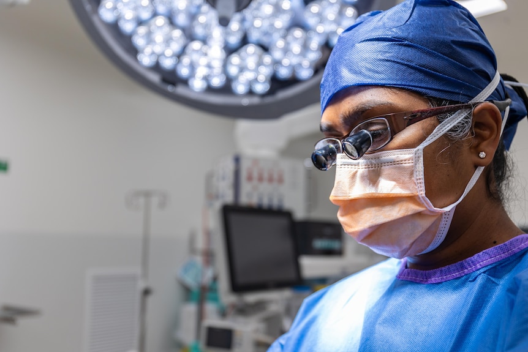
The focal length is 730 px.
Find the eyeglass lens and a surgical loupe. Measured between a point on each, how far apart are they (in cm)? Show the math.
Eyeglass lens: pixel (326, 153), depth: about 64.6 cm
Surgical loupe: pixel (336, 147), depth: about 66.0 cm
Gap in the image plane: about 1.2 cm
Depth gap = 66.0 - 64.6 = 1.4 cm
Distance = sqrt(gap in the image plane^2 + depth gap^2) = sqrt(1.2^2 + 1.4^2) = 1.8 cm
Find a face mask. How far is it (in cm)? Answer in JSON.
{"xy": [396, 196], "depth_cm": 62.8}
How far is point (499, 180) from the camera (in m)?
0.668
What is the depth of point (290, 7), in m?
0.783
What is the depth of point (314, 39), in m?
0.812
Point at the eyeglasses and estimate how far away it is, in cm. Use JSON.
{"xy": [380, 132], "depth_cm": 63.0}
